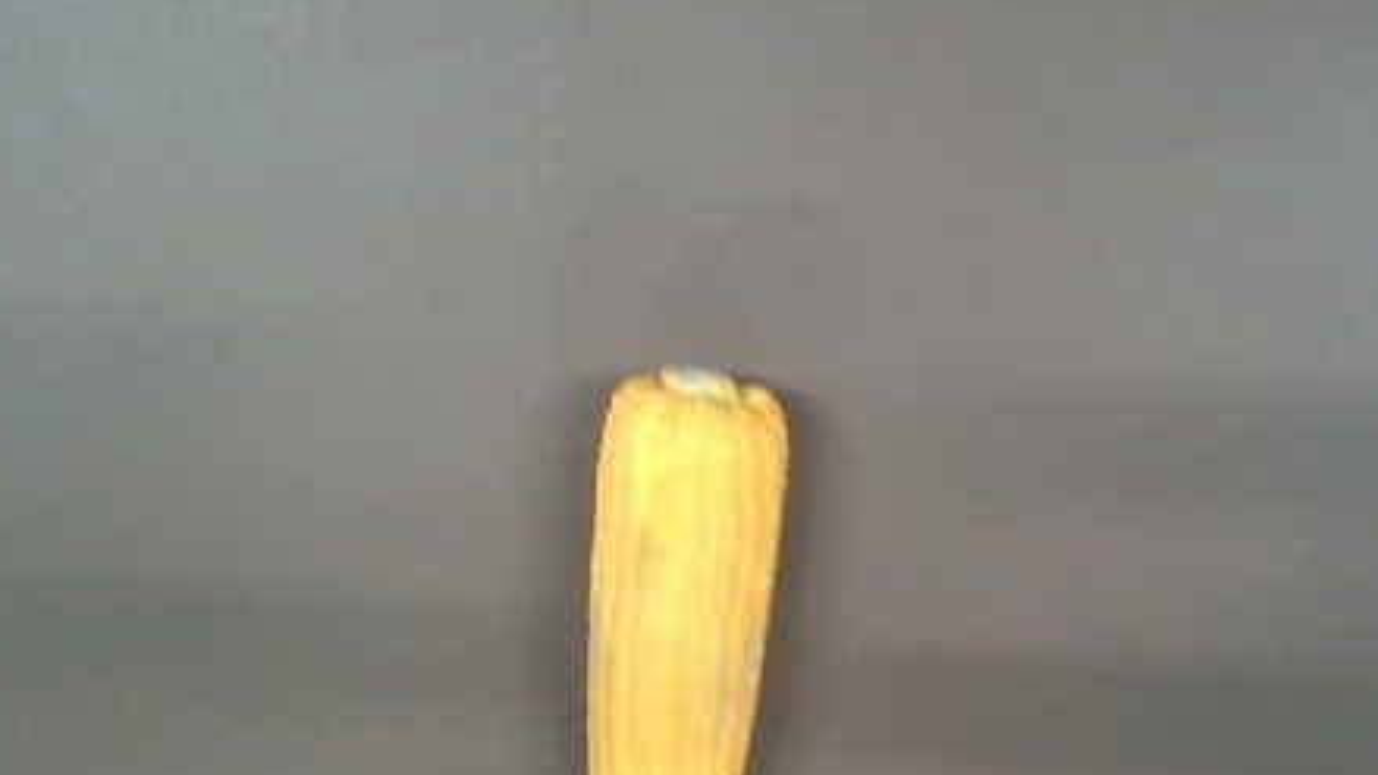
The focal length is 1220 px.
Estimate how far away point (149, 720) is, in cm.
38.0
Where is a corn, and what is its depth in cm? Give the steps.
Position in the image: (695, 443)
Edges: (591, 631), (763, 648)
Apparent size = sqrt((763 - 591)**2 + (648 - 631)**2) = 173 px
Real size ~ 4.7 cm
Distance = focal length * real size / apparent size = 1220 * 4.7 / 173 = 33.1 cm
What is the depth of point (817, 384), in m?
0.354
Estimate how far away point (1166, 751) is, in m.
0.379
